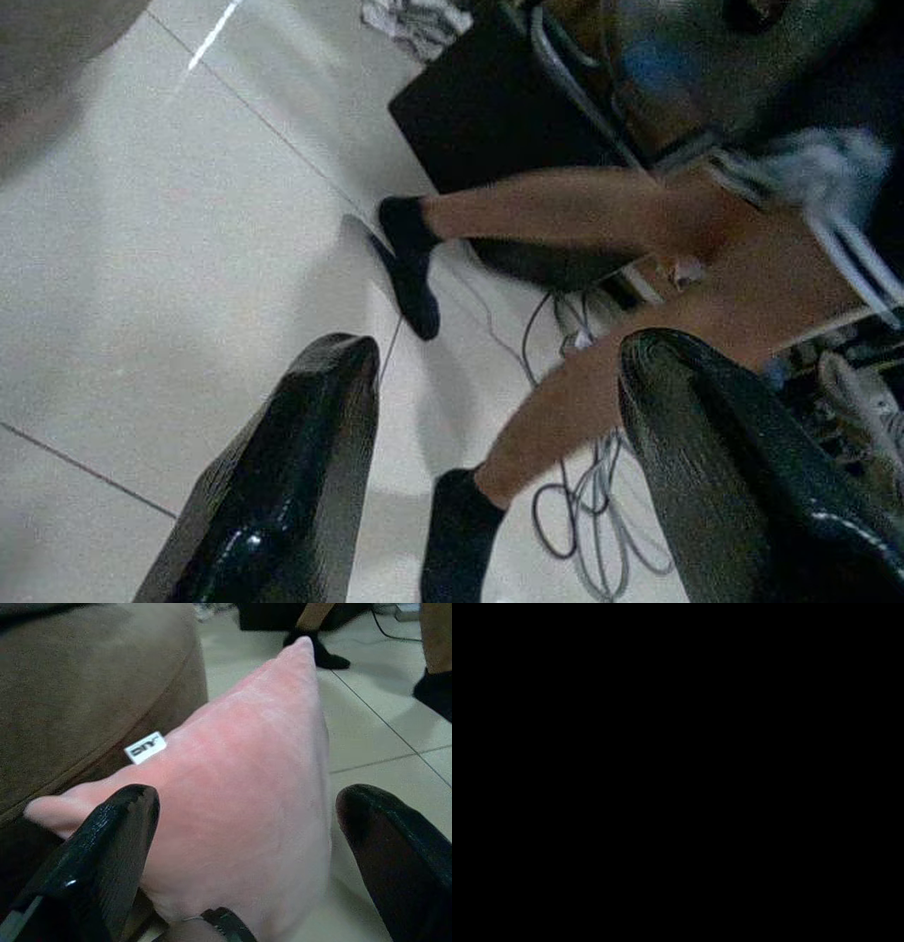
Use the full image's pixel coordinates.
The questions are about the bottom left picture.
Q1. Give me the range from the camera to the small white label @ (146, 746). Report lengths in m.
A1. The camera is 0.229 m from the small white label @ (146, 746).

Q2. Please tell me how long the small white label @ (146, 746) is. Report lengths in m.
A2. My estimate is 0.032 m.

